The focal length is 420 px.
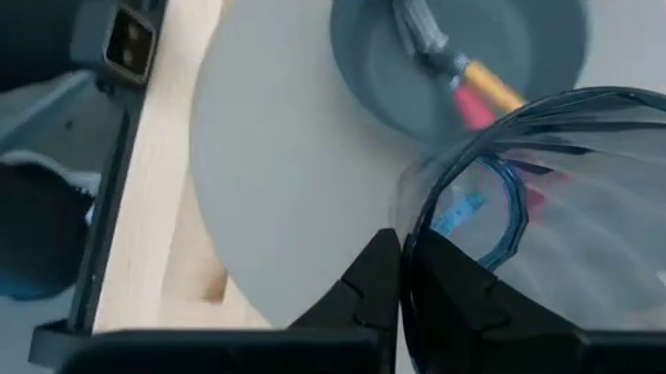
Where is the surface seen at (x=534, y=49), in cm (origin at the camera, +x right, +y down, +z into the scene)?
(14.7, -10.1, 28.9)

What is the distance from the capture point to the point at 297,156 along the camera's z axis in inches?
12.35

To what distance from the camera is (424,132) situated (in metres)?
0.297

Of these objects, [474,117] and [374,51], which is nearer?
[474,117]

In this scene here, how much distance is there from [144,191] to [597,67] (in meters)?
0.357

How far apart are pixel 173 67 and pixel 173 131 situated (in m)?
0.052

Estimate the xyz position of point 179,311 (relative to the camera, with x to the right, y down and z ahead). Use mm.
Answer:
(-112, 91, 314)

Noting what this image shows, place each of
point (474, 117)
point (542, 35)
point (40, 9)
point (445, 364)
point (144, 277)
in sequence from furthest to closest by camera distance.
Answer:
point (40, 9) > point (144, 277) > point (542, 35) > point (474, 117) > point (445, 364)

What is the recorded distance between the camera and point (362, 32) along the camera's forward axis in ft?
0.989

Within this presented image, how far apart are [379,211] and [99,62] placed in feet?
0.709

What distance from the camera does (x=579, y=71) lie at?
0.242m

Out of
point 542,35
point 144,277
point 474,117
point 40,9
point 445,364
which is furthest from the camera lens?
point 40,9

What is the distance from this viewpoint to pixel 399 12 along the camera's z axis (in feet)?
1.025

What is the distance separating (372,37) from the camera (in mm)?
310

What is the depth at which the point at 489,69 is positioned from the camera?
0.991 ft

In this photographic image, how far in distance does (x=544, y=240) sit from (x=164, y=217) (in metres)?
0.272

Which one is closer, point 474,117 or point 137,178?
point 474,117

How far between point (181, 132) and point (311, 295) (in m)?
0.159

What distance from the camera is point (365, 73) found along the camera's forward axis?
30.4 centimetres

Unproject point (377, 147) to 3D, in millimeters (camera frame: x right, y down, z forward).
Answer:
(34, -29, 308)

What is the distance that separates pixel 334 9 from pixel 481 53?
0.396 feet

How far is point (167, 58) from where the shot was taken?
33.4 cm
